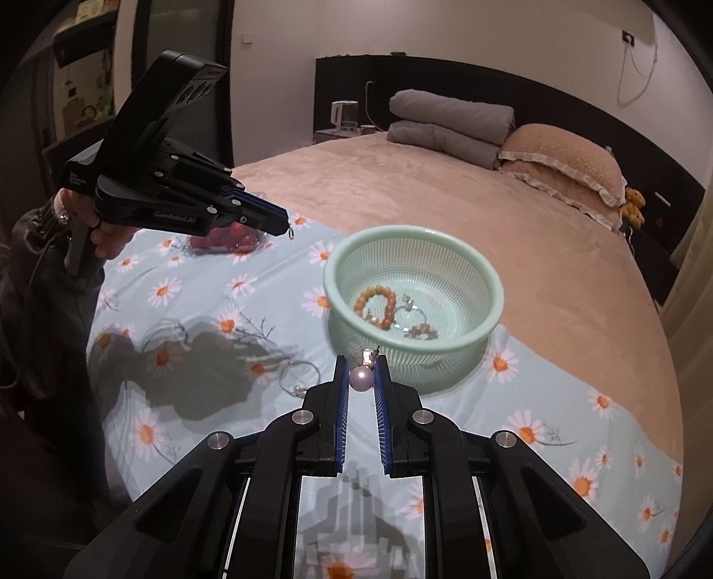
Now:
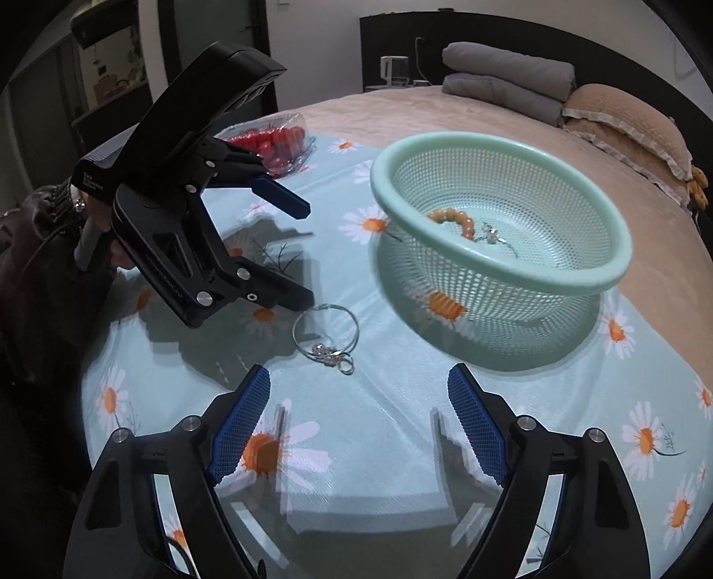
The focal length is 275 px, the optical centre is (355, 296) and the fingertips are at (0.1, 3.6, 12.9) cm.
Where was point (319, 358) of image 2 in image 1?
[298, 395]
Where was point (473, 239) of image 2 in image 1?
[394, 309]
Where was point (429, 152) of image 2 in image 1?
[363, 246]
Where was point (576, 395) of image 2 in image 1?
[463, 408]
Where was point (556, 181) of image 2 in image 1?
[456, 258]
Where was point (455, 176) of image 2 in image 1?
[383, 259]
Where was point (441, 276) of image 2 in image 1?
[367, 343]
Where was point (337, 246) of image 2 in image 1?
[301, 320]
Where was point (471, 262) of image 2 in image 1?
[379, 341]
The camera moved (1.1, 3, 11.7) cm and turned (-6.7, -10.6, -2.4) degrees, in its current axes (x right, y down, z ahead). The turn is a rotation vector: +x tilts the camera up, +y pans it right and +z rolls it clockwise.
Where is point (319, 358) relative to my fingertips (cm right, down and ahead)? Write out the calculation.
Same point in image 1: (298, 395)
Lens distortion: too large to triangulate
Estimated depth ≈ 16.7 cm
Right of the camera ≈ -2.3 cm
Down from the camera ≈ 3.9 cm
Offset = (right, down, depth) - fingertips = (-2.3, 3.9, 16.7) - (0.1, 3.6, 12.9) = (-2.4, 0.3, 3.8) cm
Between the fingers? no
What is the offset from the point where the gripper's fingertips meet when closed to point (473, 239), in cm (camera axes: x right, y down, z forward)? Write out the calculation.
Same point in image 1: (394, 309)
Lens distortion: too large to triangulate
Estimated depth ≈ 22.1 cm
Right of the camera ≈ 10.2 cm
Down from the camera ≈ -5.0 cm
Offset = (right, down, depth) - fingertips = (10.2, -5.0, 22.1) - (0.1, 3.6, 12.9) = (10.1, -8.6, 9.2) cm
Between the fingers? no
